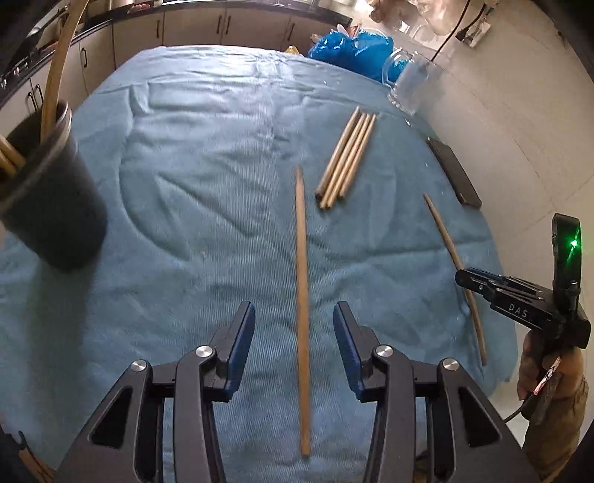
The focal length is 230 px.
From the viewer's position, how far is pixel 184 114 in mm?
210

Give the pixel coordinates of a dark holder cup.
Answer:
(44, 193)

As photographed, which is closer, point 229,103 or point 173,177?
point 173,177

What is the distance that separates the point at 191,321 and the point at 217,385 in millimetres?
79

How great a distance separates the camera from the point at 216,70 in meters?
0.278

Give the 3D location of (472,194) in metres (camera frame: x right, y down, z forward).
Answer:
(0.333, -0.102, 0.325)

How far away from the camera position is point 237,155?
0.666 feet

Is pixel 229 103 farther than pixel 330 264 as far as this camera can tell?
Yes

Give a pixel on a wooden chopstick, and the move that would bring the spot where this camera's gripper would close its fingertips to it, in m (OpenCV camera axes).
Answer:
(302, 297), offset (0.005, 0.000, 0.031)

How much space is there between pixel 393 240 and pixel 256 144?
0.559 ft

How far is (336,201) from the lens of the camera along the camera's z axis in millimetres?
213

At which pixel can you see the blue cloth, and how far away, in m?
[185, 148], 0.190 m

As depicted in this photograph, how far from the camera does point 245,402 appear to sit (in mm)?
117

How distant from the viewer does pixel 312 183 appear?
0.214m

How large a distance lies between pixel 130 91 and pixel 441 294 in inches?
19.20

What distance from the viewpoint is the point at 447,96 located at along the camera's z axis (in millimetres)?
445

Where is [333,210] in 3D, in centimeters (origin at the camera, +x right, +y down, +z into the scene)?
(3.6, -3.5, 20.7)

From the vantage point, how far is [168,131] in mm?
193

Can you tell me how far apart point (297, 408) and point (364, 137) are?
0.315 metres

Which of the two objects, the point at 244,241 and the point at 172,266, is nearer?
the point at 172,266
